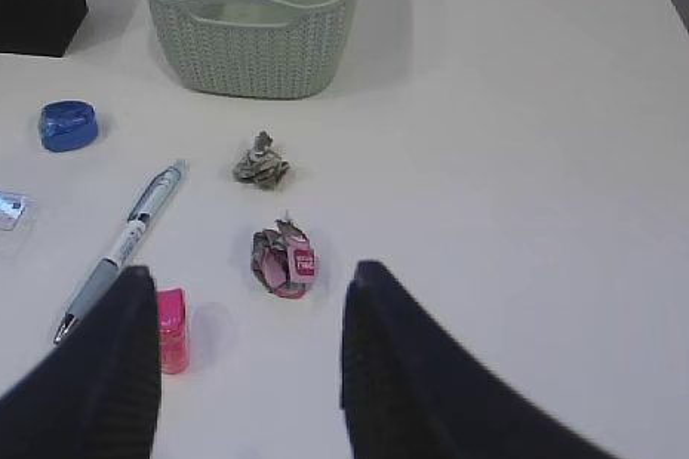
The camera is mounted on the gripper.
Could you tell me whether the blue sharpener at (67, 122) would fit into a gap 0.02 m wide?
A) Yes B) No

B

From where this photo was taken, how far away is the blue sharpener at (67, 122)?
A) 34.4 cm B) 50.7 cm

B

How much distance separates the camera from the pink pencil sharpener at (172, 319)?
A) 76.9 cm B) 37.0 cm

B

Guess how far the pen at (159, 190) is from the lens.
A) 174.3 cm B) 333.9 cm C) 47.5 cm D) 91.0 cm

C

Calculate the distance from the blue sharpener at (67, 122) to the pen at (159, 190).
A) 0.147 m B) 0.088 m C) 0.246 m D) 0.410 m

B

